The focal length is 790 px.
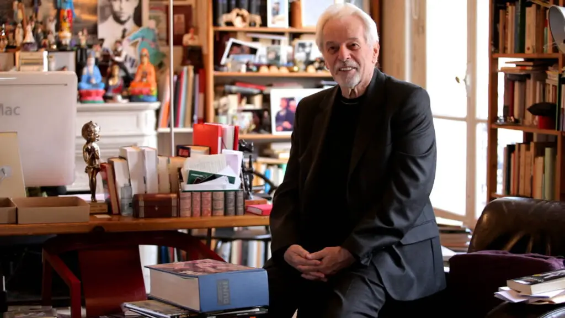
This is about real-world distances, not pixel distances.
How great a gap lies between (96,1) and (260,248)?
2191mm

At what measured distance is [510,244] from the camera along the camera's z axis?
2588mm

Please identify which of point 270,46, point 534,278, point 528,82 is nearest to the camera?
point 534,278

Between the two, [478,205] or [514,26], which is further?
[478,205]

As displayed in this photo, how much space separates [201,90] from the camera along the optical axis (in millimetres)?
5680

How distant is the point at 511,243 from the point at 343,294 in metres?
0.62

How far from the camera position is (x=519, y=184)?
391cm

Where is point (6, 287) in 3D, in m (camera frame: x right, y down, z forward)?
(-1.45, 0.68, 4.16)

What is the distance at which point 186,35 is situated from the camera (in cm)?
578

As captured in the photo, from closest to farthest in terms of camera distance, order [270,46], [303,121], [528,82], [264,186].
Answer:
[303,121] → [528,82] → [264,186] → [270,46]

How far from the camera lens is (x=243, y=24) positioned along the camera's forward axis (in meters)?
5.55

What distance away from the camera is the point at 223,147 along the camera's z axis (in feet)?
10.2

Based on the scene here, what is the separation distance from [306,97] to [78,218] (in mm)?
912

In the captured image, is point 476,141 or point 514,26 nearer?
point 514,26

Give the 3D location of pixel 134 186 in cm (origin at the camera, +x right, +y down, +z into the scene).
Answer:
(-55, 10, 291)

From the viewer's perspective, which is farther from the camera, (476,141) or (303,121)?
(476,141)

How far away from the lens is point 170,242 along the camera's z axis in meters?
3.07

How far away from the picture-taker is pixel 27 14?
5.69 meters

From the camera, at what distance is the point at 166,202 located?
287cm

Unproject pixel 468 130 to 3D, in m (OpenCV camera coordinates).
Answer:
(1.12, -0.17, 4.77)

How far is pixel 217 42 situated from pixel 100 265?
9.59 feet

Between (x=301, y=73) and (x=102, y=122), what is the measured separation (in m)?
1.45

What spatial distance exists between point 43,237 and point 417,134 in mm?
2027
